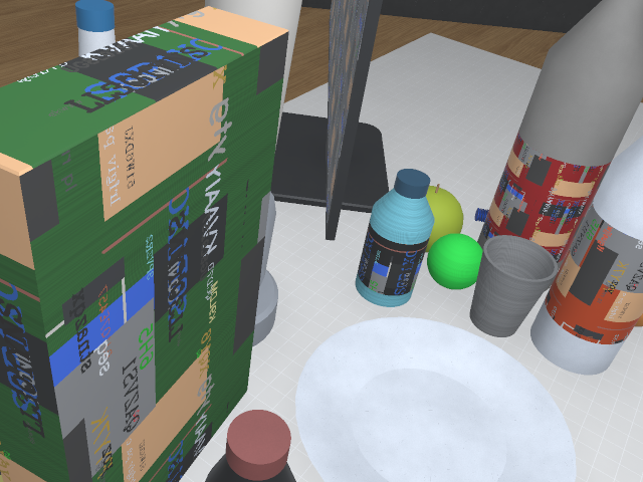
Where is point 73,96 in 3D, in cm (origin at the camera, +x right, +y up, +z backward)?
(-9.5, 5.5, -23.8)

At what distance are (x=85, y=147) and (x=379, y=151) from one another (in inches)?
25.83

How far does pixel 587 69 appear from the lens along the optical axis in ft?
1.729

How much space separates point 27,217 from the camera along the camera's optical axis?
0.665ft

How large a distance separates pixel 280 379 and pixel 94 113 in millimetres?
339

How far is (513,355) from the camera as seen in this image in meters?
0.587

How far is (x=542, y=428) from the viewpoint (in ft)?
1.658

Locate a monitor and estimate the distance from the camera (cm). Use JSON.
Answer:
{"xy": [310, 131], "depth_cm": 86.5}

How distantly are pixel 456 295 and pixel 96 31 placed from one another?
41.5 centimetres

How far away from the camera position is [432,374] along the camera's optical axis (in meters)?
0.548

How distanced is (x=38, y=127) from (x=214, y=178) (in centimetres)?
10.9

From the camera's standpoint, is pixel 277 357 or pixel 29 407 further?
pixel 277 357

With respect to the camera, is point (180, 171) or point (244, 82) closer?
point (180, 171)

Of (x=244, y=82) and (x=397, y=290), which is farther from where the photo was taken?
(x=397, y=290)

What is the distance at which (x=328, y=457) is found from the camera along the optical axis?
452mm

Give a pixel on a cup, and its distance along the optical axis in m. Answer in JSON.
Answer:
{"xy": [505, 290], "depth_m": 0.563}

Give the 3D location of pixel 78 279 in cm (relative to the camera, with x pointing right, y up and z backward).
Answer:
(-9.4, -1.5, -24.1)

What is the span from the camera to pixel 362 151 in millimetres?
840

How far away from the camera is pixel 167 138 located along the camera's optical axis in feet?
0.860

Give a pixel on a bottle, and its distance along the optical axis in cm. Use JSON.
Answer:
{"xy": [635, 228], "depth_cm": 49.1}
